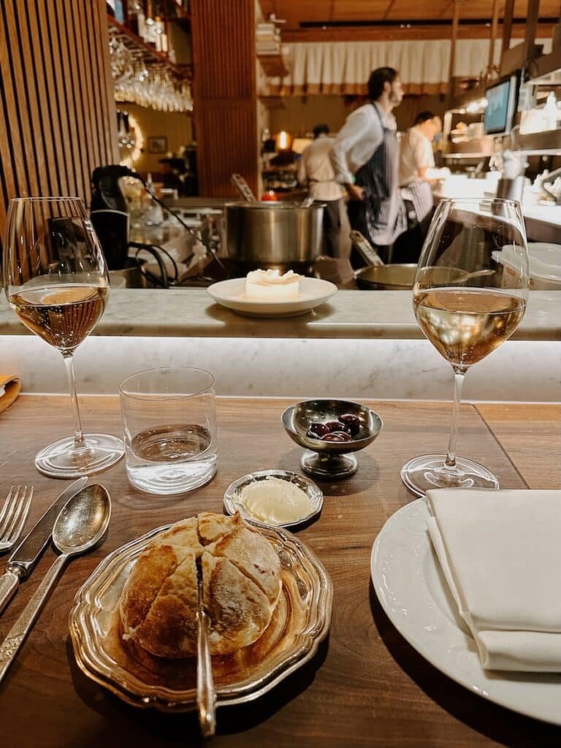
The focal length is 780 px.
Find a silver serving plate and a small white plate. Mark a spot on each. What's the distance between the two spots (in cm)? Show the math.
Silver serving plate: pixel (181, 676), depth ~ 48.1 cm
Small white plate: pixel (271, 309), depth ~ 88.8 cm
Offset in the image plane ~ 26.5 cm
Depth offset = 88.8 - 48.1 = 40.7 cm
Straight-line distance = sqrt(offset in the image plane**2 + depth offset**2) = sqrt(26.5**2 + 40.7**2) = 48.6 cm
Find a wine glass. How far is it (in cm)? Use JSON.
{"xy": [468, 310], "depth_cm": 65.9}
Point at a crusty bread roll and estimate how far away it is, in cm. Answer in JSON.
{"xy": [221, 580], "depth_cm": 49.8}
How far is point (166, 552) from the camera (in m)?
0.512
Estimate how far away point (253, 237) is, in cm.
108.8
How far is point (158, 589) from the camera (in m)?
0.497
